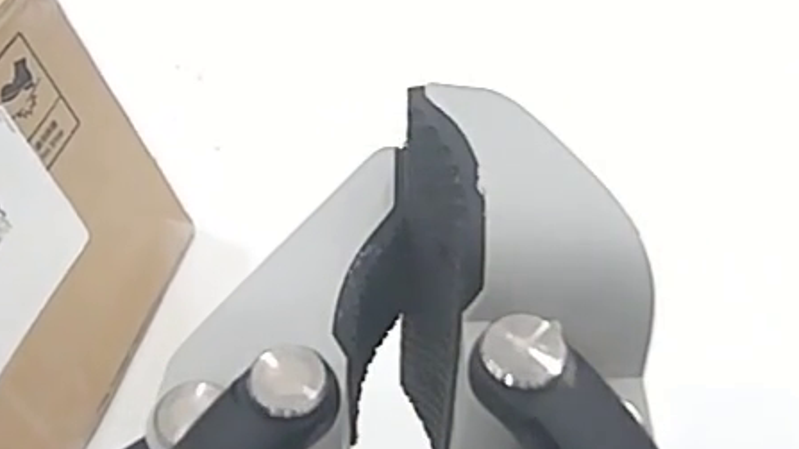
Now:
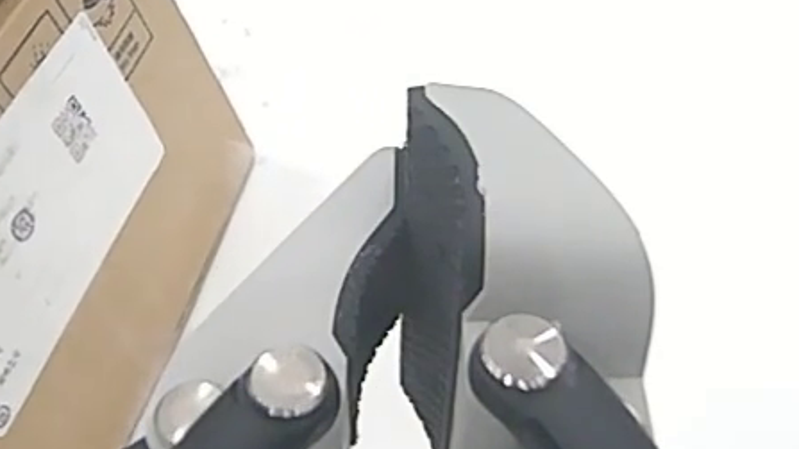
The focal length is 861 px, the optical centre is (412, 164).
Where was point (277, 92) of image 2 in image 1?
[228, 137]
